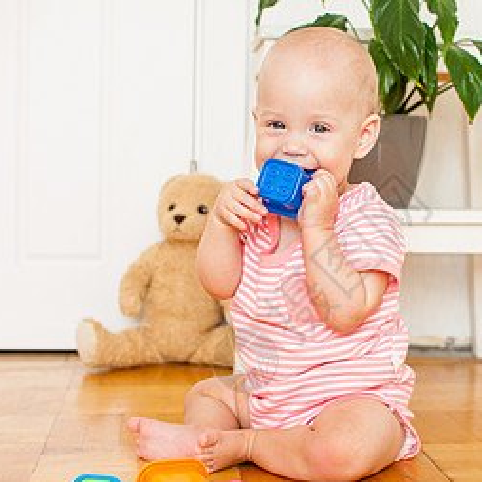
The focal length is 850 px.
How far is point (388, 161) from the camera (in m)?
1.436
